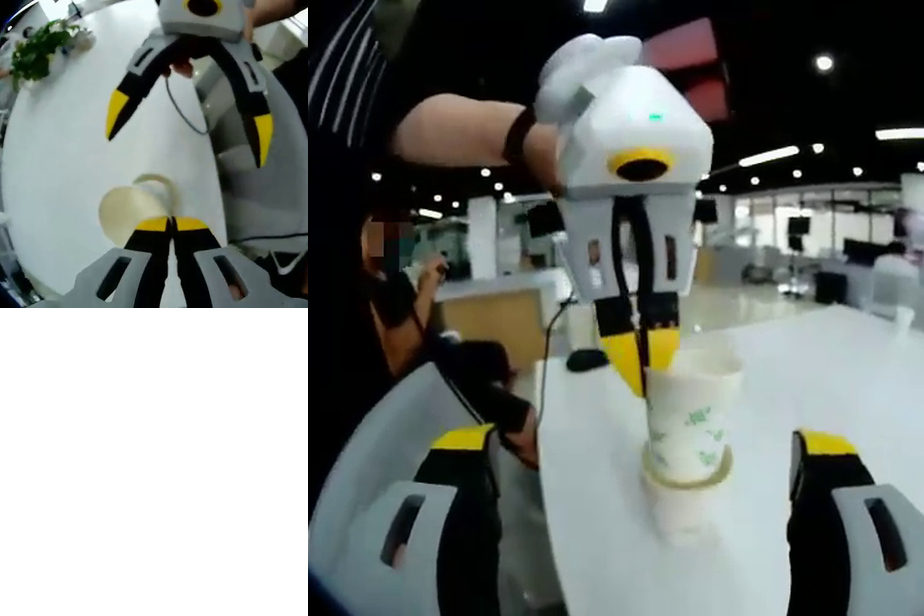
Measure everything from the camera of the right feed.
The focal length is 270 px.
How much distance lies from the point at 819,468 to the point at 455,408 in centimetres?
33.4

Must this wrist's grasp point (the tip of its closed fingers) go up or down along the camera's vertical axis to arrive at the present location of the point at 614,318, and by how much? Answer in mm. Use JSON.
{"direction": "up", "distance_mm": 51}

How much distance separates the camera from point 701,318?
3459 mm

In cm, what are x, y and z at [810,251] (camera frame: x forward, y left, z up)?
(438.6, -387.2, 118.6)

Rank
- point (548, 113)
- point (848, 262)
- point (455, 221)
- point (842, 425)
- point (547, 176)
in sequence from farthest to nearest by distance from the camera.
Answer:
1. point (455, 221)
2. point (848, 262)
3. point (842, 425)
4. point (547, 176)
5. point (548, 113)

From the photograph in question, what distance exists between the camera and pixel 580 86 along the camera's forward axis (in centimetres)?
8.8

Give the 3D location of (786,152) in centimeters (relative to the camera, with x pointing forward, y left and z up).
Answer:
(319.7, -262.7, 250.9)

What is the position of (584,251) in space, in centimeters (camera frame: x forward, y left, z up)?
(15.9, 1.9, 3.4)

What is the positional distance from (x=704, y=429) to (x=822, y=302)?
4679 mm

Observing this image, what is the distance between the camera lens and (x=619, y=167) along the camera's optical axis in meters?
0.106

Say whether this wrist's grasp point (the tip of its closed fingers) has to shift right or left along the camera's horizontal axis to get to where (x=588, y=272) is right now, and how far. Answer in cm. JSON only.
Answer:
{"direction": "left", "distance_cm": 4.0}

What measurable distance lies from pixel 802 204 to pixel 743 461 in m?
5.986

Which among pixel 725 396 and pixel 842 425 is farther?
pixel 842 425

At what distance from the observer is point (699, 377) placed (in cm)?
14.3

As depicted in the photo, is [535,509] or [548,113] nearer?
[548,113]

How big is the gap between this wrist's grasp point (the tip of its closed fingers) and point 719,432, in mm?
53

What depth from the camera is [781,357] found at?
528 millimetres

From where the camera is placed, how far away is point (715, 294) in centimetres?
461.4

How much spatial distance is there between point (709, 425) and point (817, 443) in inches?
3.14

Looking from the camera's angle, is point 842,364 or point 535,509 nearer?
point 535,509

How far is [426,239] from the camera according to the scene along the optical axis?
4.767 m

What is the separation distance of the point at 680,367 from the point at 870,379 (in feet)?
1.729

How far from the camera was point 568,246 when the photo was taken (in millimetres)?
159

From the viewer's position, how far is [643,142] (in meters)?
0.093

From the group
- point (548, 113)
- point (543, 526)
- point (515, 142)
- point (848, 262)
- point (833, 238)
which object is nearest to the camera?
point (548, 113)

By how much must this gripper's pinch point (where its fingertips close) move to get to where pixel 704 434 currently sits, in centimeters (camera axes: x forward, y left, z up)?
(2.5, -2.9, -2.1)

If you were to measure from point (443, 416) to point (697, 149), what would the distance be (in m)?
0.317
